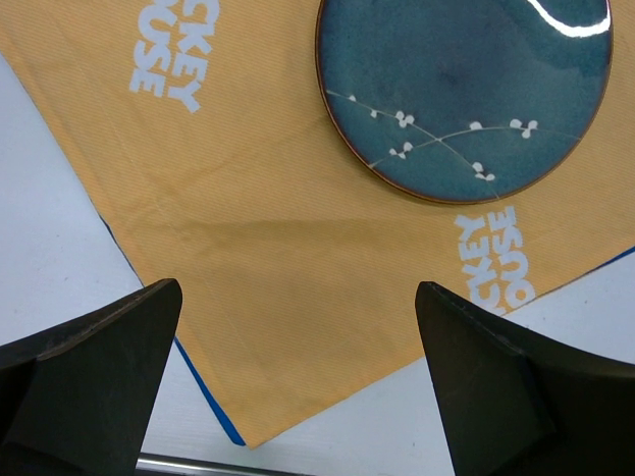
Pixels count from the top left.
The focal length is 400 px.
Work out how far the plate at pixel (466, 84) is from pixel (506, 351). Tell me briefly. Approximately 270 mm.
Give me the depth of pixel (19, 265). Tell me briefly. Estimated at 299 mm.
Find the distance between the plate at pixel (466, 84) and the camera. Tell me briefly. 301 mm, roughly.
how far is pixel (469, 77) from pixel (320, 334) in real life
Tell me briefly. Around 229 mm, point to point.
